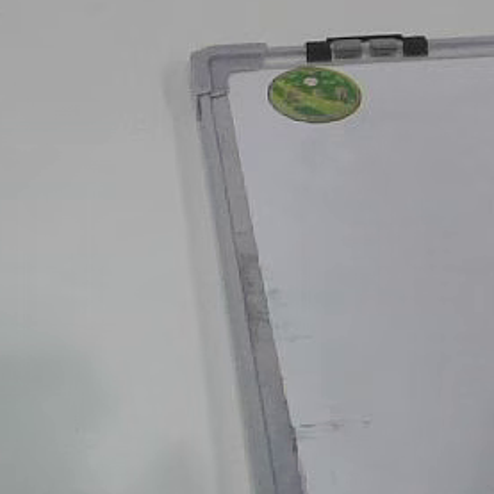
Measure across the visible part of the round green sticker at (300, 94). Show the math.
Physical size ≈ 5.4 cm
Endpoints: (268, 94), (361, 94)
Size in pixels = 361 − 268 = 93 px
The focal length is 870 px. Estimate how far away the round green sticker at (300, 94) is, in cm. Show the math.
Distance from the camera = focal length × physical size ÷ size in pixels = 870 × 5.4 ÷ 93 = 50.5 cm
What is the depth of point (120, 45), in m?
0.55
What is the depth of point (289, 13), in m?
0.57
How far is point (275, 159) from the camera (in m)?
0.47
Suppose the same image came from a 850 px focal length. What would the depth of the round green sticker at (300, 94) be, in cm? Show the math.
Distance from the camera = focal length × physical size ÷ size in pixels = 850 × 5.4 ÷ 93 = 49.4 cm
